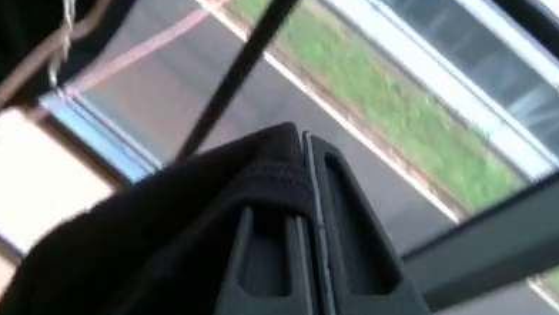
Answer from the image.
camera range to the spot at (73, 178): 96.4 cm
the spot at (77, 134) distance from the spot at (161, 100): 20.6 cm
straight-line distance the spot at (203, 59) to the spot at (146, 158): 28.9 cm
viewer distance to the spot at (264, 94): 85.8 cm
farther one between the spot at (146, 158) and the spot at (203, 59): the spot at (146, 158)
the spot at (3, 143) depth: 92.5 cm
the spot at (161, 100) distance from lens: 93.4 cm
